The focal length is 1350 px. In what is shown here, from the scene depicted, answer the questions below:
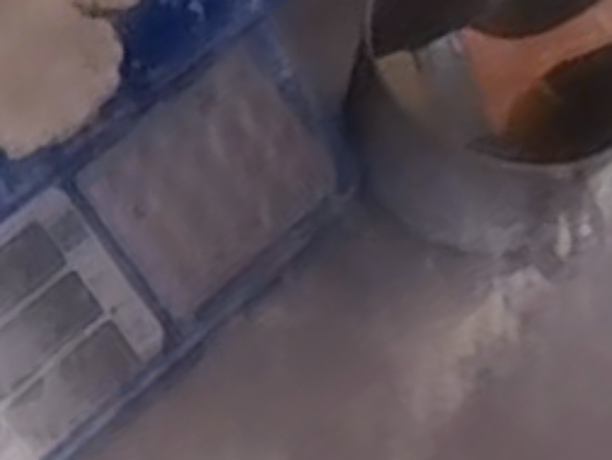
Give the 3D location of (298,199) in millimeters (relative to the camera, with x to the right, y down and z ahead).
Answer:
(-4, -15, 689)

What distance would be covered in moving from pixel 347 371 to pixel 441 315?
0.063 metres

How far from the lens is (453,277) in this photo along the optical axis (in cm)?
72.4

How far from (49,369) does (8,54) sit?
0.146 metres

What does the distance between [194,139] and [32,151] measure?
0.097 metres

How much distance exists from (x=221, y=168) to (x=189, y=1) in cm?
8.3

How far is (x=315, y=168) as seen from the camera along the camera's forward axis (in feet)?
2.282

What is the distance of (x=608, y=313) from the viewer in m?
0.725

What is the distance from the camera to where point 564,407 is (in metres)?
0.700

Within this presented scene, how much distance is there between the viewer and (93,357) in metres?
0.624

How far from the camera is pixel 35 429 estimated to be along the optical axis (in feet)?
1.987

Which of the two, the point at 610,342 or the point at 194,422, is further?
the point at 610,342

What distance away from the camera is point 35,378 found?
60.8 centimetres

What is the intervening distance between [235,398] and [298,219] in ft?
0.321

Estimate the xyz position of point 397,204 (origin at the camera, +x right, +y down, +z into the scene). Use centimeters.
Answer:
(4.7, -1.3, 71.1)

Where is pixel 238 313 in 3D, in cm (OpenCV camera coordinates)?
(-3.3, 4.1, 66.9)

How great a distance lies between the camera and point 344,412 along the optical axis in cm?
67.0

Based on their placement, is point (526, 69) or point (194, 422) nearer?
point (194, 422)

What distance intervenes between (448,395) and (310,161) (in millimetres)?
134

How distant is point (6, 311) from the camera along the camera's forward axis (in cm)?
60.5
